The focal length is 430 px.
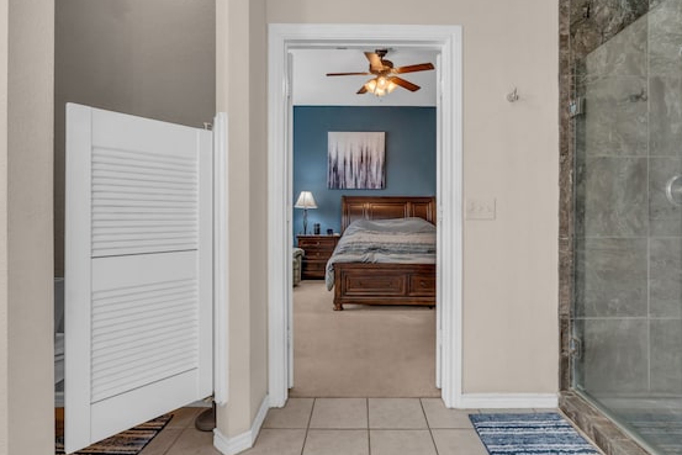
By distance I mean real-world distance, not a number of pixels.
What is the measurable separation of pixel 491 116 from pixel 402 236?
2.97m

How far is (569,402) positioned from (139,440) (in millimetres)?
2104

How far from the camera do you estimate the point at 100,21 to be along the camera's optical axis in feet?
7.56

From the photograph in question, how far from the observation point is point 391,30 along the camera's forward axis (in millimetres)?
2300

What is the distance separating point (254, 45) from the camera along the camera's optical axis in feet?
6.74

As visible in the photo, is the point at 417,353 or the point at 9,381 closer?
the point at 9,381

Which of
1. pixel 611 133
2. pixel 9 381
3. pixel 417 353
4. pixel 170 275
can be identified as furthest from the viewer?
pixel 417 353

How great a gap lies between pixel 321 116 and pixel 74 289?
5.90m

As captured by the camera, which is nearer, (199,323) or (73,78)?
(199,323)

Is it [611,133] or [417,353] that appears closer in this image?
[611,133]

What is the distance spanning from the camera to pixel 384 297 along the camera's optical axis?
4.51 m

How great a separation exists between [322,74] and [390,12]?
3310 mm

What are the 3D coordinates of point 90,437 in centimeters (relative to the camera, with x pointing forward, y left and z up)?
(147, 82, -69)

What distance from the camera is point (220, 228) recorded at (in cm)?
183

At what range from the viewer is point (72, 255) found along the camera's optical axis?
139 cm

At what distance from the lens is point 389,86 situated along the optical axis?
4.76 meters

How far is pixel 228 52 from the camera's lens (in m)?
1.84

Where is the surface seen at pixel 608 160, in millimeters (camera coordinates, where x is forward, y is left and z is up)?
(2061, -1314, 327)

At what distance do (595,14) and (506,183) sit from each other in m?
0.99

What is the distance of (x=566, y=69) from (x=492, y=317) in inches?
54.7

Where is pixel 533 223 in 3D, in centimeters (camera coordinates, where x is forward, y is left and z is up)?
(230, -104, 2)

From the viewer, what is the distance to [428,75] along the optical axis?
218 inches

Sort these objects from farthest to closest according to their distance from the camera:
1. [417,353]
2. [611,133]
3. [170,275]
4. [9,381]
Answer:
[417,353], [611,133], [170,275], [9,381]
